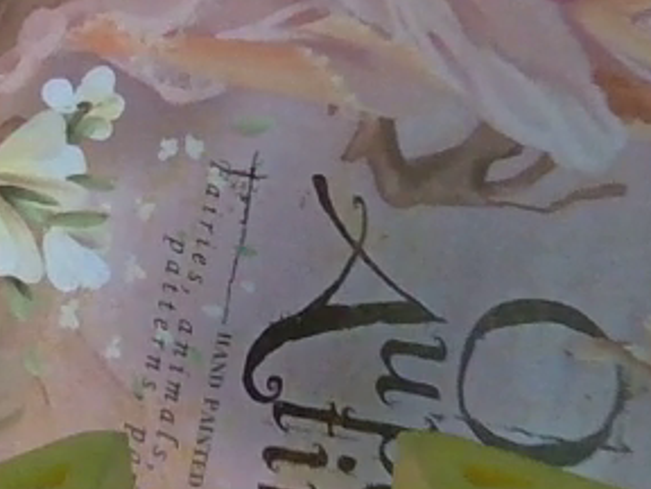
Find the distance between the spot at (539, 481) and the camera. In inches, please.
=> ~3.2 inches
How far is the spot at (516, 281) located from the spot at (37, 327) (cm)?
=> ~7.6 centimetres
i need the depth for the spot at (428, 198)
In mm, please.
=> ~143 millimetres
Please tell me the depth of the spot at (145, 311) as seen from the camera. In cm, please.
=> ~13.9 centimetres
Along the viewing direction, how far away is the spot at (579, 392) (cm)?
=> ~14.6 centimetres
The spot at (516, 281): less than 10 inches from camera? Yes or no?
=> Yes
